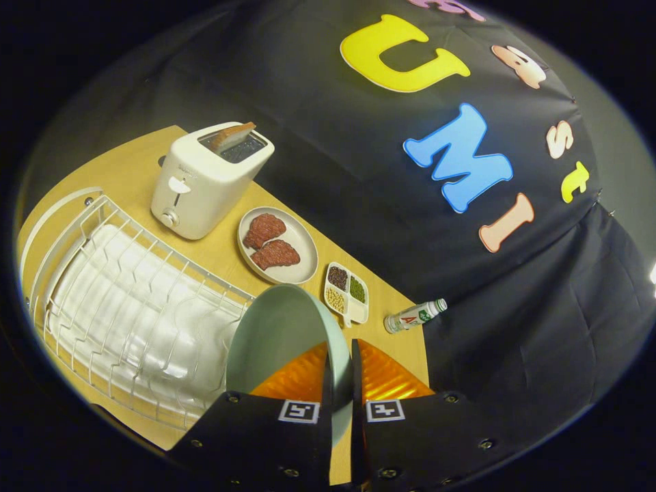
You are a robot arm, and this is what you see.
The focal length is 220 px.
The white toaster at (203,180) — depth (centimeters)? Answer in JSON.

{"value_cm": 25.7}

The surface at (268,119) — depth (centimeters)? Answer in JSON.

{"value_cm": 53.1}

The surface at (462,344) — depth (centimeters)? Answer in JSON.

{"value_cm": 83.0}

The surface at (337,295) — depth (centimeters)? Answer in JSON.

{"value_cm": 53.1}

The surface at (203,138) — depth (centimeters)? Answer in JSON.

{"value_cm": 28.0}

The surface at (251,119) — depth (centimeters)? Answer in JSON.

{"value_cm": 52.5}

